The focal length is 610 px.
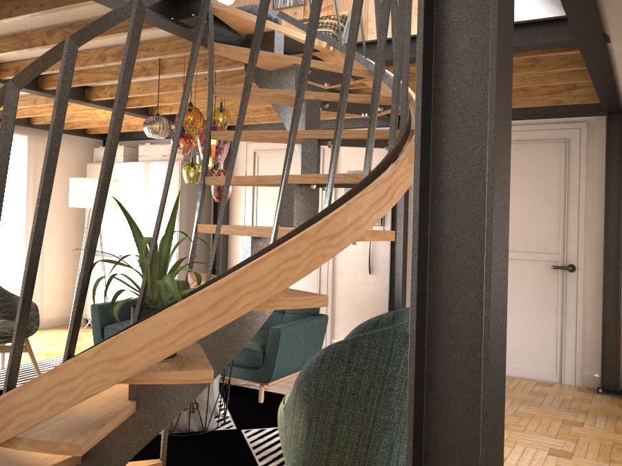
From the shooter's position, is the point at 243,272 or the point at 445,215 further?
the point at 243,272

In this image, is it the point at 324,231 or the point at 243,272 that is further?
the point at 324,231

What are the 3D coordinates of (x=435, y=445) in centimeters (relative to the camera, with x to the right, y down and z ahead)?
(22, 38, 110)

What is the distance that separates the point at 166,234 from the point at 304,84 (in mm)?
704

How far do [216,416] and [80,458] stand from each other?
1883 mm

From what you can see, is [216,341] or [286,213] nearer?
[216,341]

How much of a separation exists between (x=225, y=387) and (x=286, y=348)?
0.77m

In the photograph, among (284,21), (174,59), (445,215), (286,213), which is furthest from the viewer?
(174,59)

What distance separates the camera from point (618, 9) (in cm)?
257

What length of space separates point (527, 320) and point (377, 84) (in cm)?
387

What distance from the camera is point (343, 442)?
2793mm

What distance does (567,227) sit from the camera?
539cm

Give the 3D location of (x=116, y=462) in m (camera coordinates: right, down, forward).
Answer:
(-0.75, 0.89, 2.41)

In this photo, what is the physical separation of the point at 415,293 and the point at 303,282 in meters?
5.69

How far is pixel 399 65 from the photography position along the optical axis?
8.43ft

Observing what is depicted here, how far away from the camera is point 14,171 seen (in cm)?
690

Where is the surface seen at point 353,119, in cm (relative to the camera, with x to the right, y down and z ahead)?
(45, -118, 633)

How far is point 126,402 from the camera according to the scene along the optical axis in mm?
2362

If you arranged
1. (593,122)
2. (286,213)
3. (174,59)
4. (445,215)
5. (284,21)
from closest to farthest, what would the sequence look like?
(445,215), (286,213), (284,21), (174,59), (593,122)

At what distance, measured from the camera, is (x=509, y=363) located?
5661mm

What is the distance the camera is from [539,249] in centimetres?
553

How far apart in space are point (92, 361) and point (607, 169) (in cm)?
468

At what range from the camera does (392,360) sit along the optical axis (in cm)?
271
